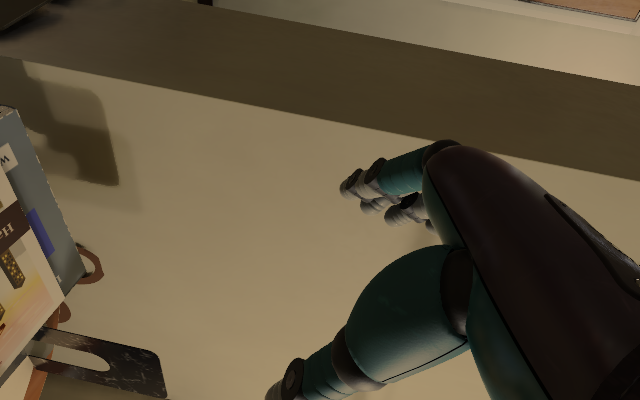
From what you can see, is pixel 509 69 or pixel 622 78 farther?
pixel 622 78

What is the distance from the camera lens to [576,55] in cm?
175.8

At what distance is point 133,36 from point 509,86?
0.70 metres

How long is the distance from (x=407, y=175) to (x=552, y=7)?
6.492 ft

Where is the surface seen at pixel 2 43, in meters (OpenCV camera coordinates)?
(-0.479, -0.236, 0.566)

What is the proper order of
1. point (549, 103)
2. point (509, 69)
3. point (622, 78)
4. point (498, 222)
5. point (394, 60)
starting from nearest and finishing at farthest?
1. point (498, 222)
2. point (549, 103)
3. point (394, 60)
4. point (509, 69)
5. point (622, 78)

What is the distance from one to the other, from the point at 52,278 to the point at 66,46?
0.37 meters

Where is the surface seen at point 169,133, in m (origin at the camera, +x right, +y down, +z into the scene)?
(-0.229, -0.101, 0.570)

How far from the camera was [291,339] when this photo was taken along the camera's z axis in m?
0.86

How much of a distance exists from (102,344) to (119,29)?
0.54 meters

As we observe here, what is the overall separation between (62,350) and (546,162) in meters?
1.30

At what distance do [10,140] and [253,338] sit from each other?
25.60 inches

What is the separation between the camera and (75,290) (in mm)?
881

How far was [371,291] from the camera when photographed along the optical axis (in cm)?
10.8

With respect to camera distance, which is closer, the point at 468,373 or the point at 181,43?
the point at 181,43

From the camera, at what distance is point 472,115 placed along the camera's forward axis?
23.36 inches

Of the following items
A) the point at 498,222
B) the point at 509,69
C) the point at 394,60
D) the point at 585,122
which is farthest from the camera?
the point at 509,69

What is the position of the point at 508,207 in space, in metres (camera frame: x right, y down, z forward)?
(0.047, 0.002, 0.094)

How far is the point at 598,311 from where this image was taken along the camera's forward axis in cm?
6.8

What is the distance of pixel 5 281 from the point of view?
0.40 meters

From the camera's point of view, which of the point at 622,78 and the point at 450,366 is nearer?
the point at 450,366

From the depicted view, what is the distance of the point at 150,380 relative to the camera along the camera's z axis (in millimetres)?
546

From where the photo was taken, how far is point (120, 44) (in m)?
0.63
